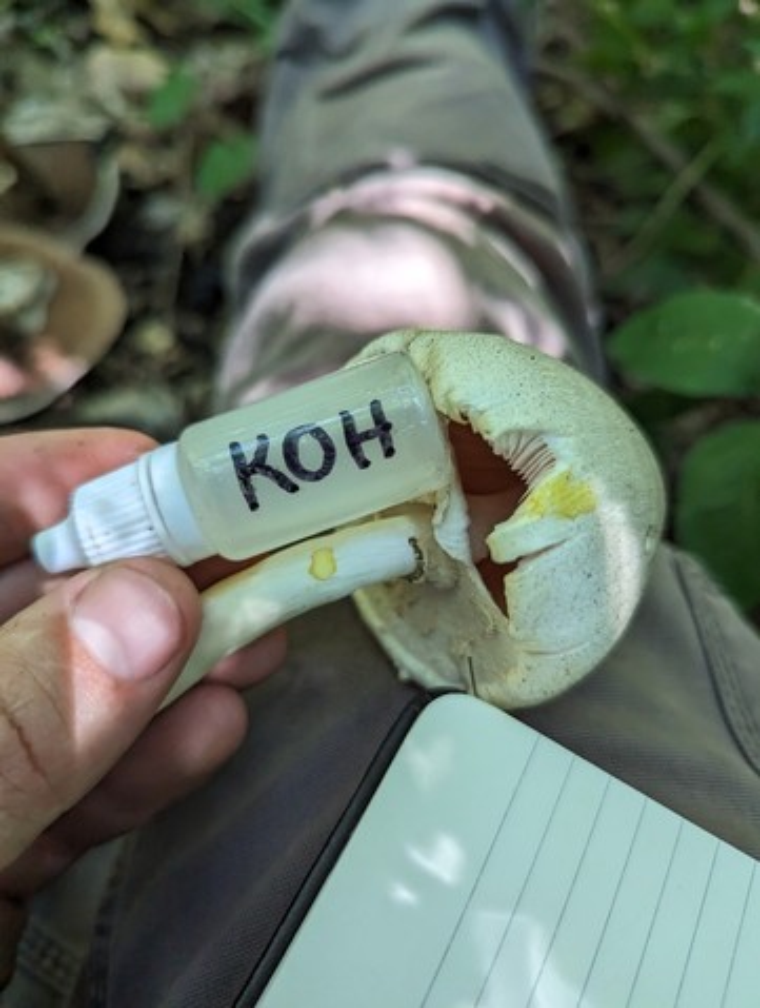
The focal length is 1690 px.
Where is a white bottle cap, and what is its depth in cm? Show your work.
Pixel: (125, 518)
Opposite edges: (32, 552), (186, 497)
Span in pixels = √((186 − 32)² + (552 − 497)²) = 164 px
Actual span ≈ 2.2 cm
Depth = focal length × actual span / span in pixels = 1690 × 2.2 / 164 = 22.7 cm
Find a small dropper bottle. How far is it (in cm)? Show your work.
Pixel: (264, 472)
Opposite edges: (32, 548), (436, 417)
Span in pixels = √((436 − 32)² + (548 − 417)²) = 425 px
Actual span ≈ 5.8 cm
Depth = focal length × actual span / span in pixels = 1690 × 5.8 / 425 = 23.1 cm
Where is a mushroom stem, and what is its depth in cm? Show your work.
Pixel: (304, 583)
Opposite edges: (165, 699), (430, 516)
Span in pixels = √((430 − 165)² + (699 − 516)²) = 322 px
Actual span ≈ 4.6 cm
Depth = focal length × actual span / span in pixels = 1690 × 4.6 / 322 = 24.1 cm
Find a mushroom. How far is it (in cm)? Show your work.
Pixel: (432, 546)
Opposite edges: (171, 697), (647, 445)
Span in pixels = √((647 − 171)² + (697 − 445)²) = 539 px
Actual span ≈ 7.2 cm
Depth = focal length × actual span / span in pixels = 1690 × 7.2 / 539 = 22.6 cm
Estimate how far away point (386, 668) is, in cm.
26.1
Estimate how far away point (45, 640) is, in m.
0.22
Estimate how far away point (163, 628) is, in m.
0.22
